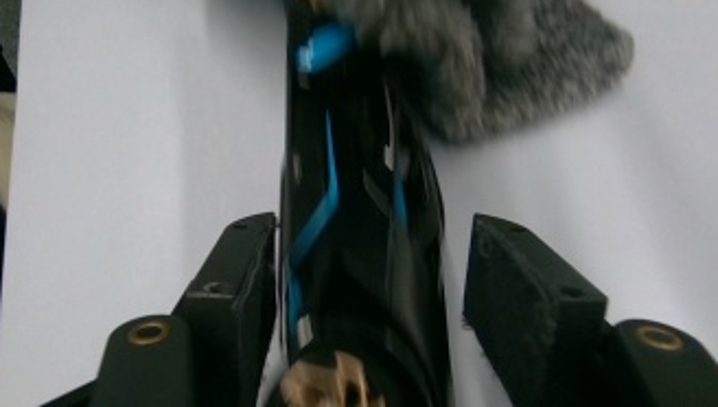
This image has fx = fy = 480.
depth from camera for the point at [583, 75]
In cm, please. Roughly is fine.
approx. 18cm
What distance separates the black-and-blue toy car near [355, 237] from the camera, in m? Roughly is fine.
approx. 0.09m
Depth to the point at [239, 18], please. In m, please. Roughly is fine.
approx. 0.18m
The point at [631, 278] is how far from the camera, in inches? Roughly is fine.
approx. 6in
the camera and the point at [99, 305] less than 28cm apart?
yes
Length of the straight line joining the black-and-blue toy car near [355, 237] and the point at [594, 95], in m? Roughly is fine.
approx. 0.12m
